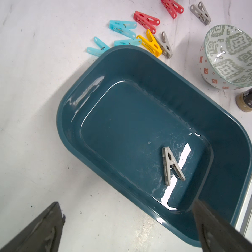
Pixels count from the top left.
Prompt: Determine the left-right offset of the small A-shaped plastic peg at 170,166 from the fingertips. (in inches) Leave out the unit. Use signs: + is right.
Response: 3.0

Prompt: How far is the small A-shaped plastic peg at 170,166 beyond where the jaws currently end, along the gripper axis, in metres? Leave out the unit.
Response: 0.111

